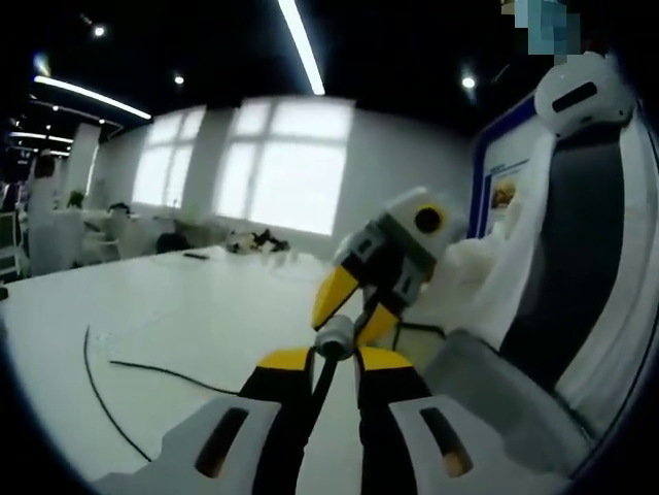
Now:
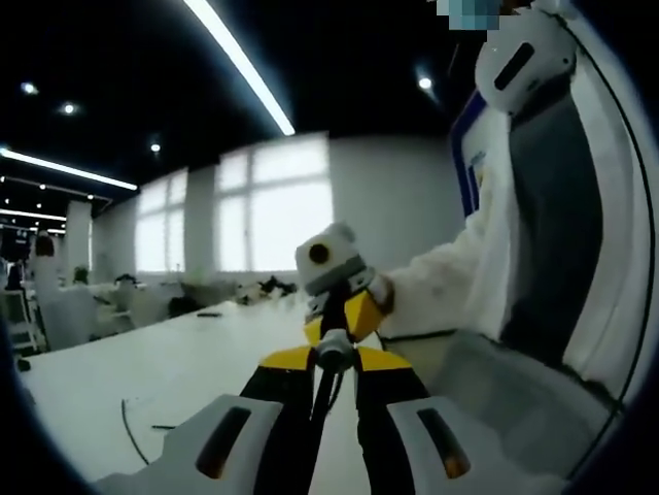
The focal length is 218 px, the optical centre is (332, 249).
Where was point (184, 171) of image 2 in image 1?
[202, 109]
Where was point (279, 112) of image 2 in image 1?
[313, 69]
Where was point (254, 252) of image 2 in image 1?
[254, 202]
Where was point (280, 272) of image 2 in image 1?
[276, 227]
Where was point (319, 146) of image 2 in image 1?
[344, 113]
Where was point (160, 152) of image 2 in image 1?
[182, 85]
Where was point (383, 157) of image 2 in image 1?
[405, 140]
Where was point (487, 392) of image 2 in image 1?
[478, 400]
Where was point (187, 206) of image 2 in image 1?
[197, 144]
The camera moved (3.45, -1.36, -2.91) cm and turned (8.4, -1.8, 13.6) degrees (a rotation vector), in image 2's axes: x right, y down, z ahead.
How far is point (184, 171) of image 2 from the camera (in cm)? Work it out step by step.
In image 1: (202, 109)
Lens distortion: too large to triangulate
Depth ≈ 273.5 cm
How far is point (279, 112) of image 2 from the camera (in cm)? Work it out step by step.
In image 1: (313, 69)
Lens distortion: too large to triangulate
Depth ≈ 185.6 cm
